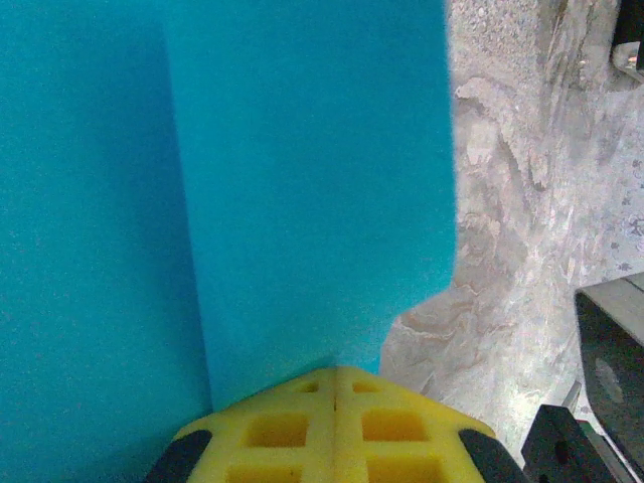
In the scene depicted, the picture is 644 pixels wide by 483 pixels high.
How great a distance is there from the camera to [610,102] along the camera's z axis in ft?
0.91

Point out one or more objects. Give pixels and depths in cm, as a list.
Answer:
- paper (302,181): 7.0 cm

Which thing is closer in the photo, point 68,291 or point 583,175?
point 68,291

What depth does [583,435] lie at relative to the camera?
12.1cm

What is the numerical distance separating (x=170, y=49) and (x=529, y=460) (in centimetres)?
15.7

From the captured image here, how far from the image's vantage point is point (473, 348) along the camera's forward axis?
0.17 m

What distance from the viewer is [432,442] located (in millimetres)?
60

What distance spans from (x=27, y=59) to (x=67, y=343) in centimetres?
3.3

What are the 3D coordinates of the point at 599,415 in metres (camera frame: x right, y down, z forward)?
(0.070, 0.044, 0.100)

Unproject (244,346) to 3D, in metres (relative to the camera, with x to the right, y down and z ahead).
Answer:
(-0.014, 0.018, 0.069)

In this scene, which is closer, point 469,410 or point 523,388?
point 469,410

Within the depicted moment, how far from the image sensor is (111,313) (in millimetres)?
52

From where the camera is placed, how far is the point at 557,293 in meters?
0.29

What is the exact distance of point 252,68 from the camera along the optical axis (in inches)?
2.29

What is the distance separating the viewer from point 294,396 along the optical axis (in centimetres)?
7.5

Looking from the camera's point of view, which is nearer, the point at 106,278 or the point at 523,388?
the point at 106,278

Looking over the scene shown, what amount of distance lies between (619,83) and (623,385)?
0.29 metres
